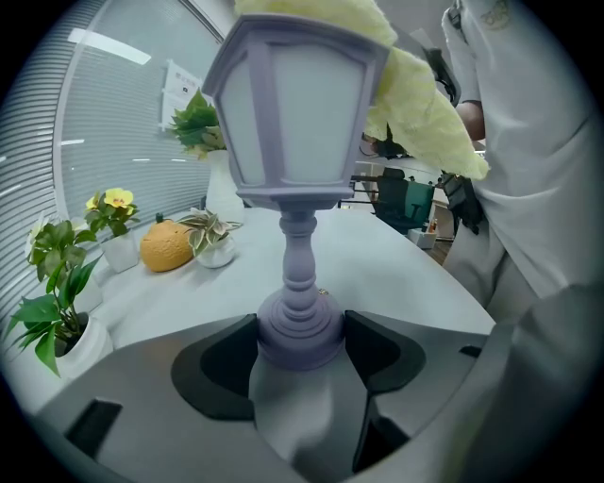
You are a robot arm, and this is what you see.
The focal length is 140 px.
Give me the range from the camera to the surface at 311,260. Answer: About 0.076 metres
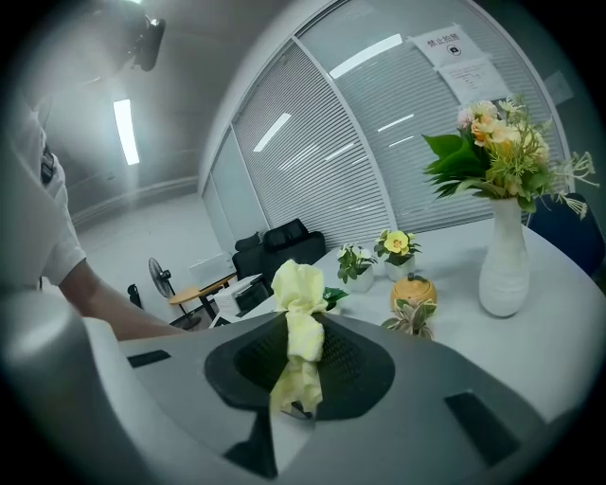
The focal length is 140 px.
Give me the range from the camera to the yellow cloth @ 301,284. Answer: About 0.110 metres
